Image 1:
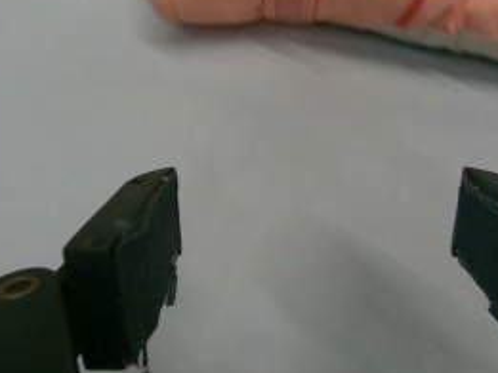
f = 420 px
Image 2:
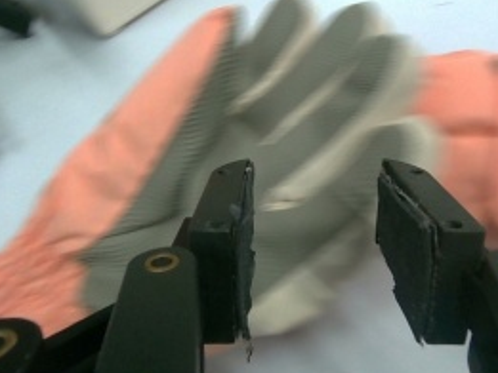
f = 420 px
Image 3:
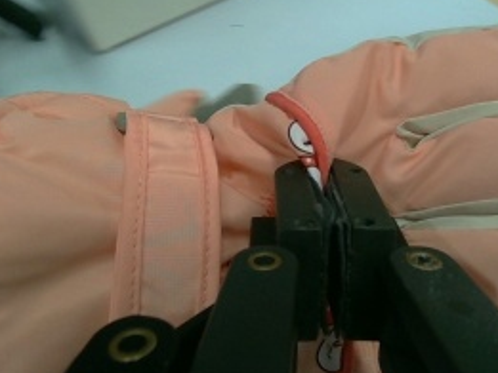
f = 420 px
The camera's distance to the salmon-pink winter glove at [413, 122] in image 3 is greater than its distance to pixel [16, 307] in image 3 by 2.4 centimetres.
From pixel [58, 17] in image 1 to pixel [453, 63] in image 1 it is 18.0 centimetres.
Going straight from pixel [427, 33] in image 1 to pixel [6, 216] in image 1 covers 17.5 centimetres.
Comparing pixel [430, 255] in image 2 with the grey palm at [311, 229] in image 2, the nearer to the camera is pixel [430, 255] in image 2.
